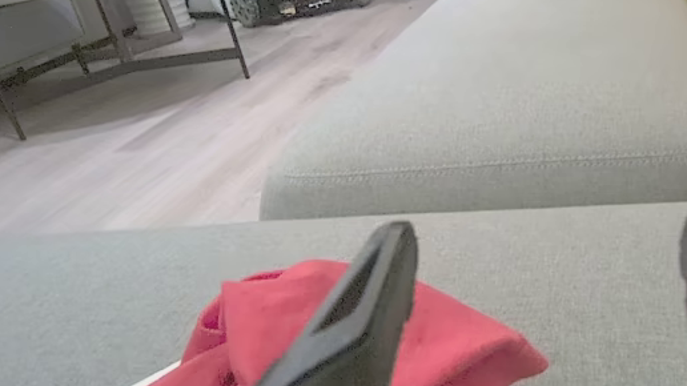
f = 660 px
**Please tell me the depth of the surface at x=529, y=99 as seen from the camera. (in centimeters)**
73.9 centimeters

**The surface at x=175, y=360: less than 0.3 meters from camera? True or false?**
false

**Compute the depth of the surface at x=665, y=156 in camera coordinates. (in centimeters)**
61.4 centimeters

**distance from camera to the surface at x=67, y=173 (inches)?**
80.8 inches

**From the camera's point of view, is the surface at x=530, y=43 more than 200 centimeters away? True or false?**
false

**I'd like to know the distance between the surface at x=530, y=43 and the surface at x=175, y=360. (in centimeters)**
68.5 centimeters

